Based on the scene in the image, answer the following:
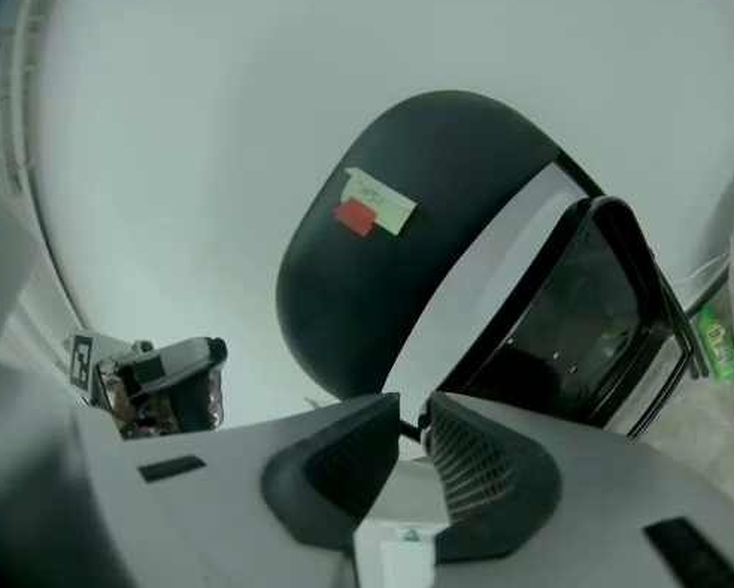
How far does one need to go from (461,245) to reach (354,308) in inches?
6.07

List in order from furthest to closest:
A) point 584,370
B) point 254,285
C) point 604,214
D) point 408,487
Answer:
1. point 254,285
2. point 408,487
3. point 584,370
4. point 604,214

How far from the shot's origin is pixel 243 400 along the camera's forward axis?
34.79 inches

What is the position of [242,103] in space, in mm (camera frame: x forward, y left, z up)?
(281, 213, 295)

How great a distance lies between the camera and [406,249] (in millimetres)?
258

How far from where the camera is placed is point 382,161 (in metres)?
0.23

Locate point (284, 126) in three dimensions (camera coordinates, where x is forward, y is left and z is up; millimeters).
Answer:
(294, 136, 251)

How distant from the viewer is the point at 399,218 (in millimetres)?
246

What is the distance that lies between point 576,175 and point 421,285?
266 millimetres

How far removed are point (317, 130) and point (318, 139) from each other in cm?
1.3

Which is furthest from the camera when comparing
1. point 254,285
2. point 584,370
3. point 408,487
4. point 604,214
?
point 254,285

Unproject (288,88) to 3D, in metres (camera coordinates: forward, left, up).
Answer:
(0.259, 0.129, 0.295)

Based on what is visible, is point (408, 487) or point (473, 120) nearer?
point (473, 120)

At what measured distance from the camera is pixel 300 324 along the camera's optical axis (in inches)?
11.52

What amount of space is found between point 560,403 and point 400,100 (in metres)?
0.53

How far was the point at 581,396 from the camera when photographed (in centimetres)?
27.4

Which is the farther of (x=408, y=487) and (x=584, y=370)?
(x=408, y=487)

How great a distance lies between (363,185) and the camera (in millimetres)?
242

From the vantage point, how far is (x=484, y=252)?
1.094 feet

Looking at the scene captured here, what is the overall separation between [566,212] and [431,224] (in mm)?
164

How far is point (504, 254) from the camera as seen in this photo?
1.086 ft

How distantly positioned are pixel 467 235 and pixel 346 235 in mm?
146
